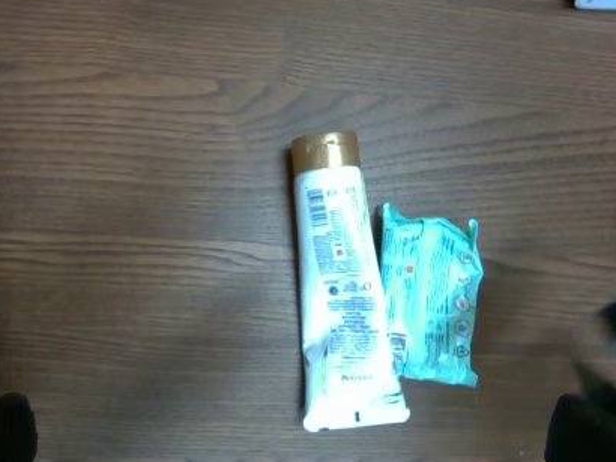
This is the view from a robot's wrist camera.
Lateral offset, tool tip to the tube? 4.1 centimeters to the right
How much further along its pointing direction must the tool tip go to reach the level of the tube? 21.8 centimeters
